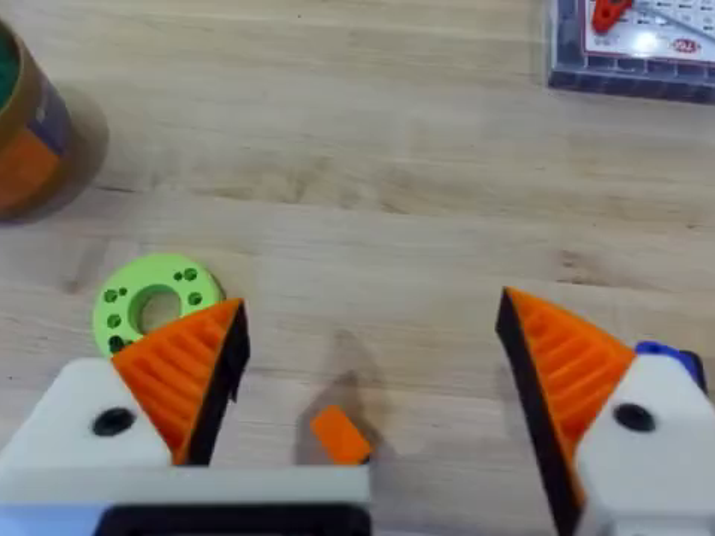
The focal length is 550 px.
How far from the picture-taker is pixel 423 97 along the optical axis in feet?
1.518

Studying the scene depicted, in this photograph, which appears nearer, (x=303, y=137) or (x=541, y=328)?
(x=541, y=328)

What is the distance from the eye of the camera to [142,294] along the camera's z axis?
0.395 m

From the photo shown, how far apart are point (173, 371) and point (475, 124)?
1.227ft

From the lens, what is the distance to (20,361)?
1.303 feet

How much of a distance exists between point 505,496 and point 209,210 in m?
0.301

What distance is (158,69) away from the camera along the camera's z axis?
1.562 ft

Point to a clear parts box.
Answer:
[677,43]

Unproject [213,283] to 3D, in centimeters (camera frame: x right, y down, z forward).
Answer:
(-10.4, 1.1, 39.7)

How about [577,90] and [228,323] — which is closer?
[228,323]

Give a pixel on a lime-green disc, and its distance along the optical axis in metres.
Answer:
(149,302), 0.406 metres

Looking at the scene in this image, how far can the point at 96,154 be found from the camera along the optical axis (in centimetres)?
45.0

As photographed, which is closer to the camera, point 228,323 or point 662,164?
point 228,323

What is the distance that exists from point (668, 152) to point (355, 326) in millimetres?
294

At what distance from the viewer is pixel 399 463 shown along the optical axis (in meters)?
0.372

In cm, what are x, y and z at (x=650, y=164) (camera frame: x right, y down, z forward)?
(23.8, -8.4, 43.9)

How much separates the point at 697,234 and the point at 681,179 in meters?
0.048

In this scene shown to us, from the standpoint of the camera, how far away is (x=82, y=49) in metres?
0.484

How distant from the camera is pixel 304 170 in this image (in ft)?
1.453
